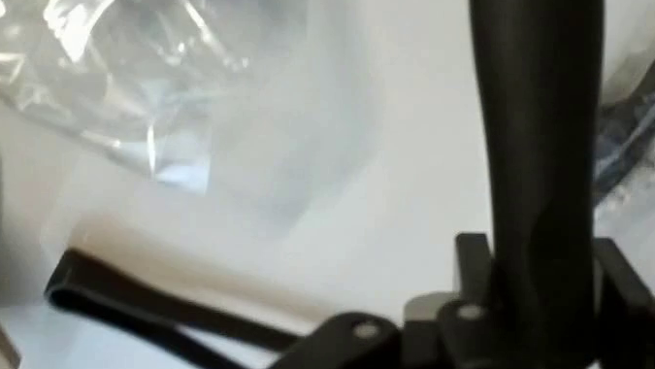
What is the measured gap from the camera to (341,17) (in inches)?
10.44

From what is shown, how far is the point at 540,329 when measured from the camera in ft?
0.463

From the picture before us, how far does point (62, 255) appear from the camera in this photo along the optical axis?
368mm

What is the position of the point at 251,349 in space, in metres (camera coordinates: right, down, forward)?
(-0.040, 0.088, 0.382)

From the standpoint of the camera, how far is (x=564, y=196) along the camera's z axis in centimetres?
13.3

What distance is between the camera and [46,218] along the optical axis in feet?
1.156

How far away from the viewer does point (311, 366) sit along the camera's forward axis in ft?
0.359

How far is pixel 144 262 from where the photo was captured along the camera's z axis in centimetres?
36.2

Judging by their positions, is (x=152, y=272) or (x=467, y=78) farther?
(x=152, y=272)

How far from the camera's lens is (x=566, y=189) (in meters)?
0.133

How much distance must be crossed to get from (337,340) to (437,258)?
0.224 meters

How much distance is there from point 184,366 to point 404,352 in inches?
12.05

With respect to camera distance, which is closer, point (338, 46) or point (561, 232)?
point (561, 232)

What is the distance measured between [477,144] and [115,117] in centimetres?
14.4

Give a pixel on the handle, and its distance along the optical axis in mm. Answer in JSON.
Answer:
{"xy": [540, 41], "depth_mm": 125}

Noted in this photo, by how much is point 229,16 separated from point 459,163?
112mm

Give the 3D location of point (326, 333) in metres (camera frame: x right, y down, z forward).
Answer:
(0.000, 0.025, 0.118)
